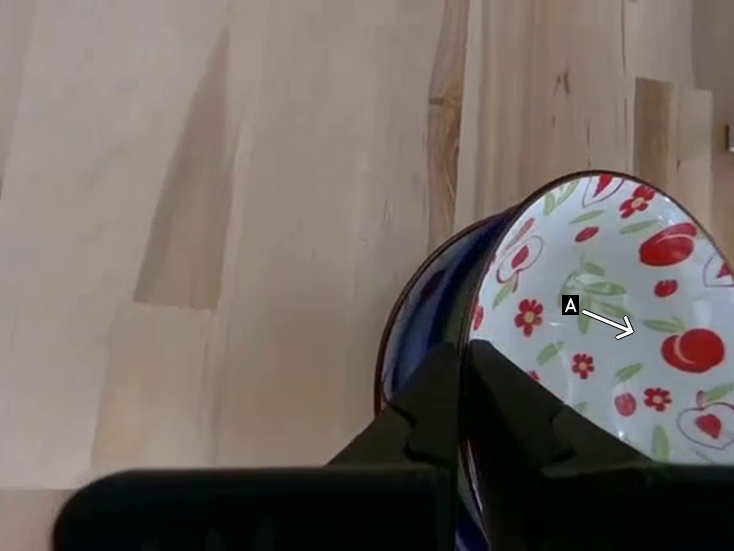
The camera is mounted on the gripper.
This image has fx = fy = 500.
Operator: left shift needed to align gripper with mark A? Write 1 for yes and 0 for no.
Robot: 0
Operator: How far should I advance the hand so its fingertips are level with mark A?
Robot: 45mm.
